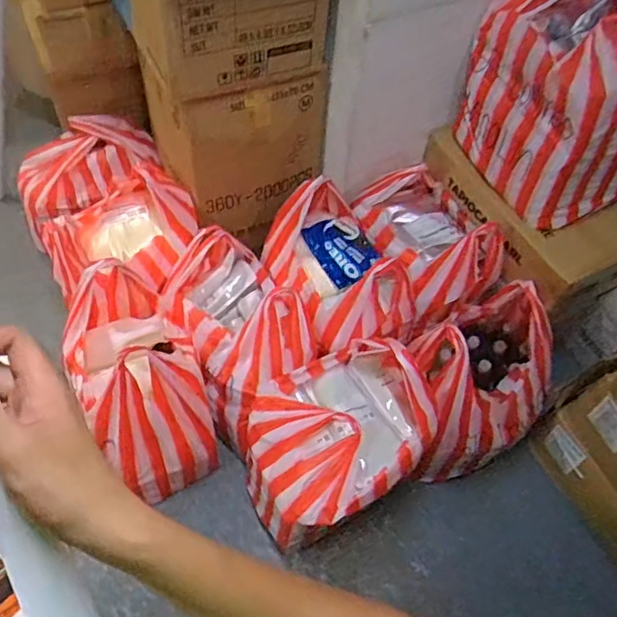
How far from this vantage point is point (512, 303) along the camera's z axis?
4.445 ft

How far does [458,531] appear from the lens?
4.974ft

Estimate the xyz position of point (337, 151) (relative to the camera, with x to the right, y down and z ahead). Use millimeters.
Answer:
(75, -411, 1494)

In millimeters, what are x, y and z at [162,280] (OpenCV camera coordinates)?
(-392, -75, 1522)

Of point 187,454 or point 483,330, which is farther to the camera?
point 483,330

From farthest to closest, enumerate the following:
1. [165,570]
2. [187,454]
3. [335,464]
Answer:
[187,454]
[335,464]
[165,570]

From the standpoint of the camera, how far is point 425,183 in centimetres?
150.0

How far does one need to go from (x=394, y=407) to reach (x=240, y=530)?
0.543 m

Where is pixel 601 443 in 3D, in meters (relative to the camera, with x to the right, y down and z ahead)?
(0.685, 0.316, 1.344)

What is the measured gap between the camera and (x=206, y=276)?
58.16 inches

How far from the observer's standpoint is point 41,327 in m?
1.722

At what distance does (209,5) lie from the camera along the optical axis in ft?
3.716

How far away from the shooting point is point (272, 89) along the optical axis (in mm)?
1351

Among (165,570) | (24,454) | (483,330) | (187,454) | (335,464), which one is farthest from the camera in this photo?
(483,330)

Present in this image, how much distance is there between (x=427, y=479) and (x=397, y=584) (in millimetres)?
274

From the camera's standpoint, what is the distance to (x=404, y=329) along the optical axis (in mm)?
1422

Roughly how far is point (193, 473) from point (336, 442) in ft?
1.386

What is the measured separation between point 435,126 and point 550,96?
397 millimetres

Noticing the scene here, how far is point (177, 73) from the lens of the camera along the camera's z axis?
122.6cm

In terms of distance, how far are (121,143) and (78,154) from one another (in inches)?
5.06

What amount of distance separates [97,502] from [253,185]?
131.9 cm

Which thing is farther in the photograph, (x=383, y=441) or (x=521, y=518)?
(x=521, y=518)
